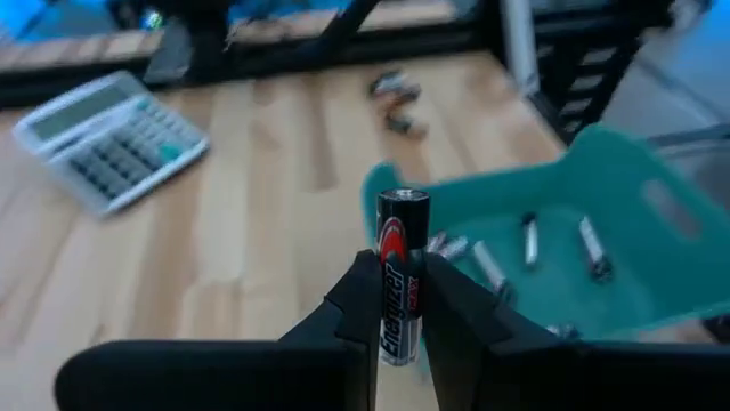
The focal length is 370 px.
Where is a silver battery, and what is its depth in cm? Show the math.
Position in the image: (497, 280)
Endpoints: (475, 245), (512, 302)
Size in pixels = √((512 - 475)² + (302 - 245)²) = 68 px
True size ≈ 4.9 cm
Depth = focal length × true size / size in pixels = 370 × 4.9 / 68 = 26.7 cm
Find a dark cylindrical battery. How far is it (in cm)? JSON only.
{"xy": [404, 203], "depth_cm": 9.2}
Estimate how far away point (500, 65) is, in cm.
49.1
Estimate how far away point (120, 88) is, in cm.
41.1
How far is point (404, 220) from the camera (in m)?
0.09
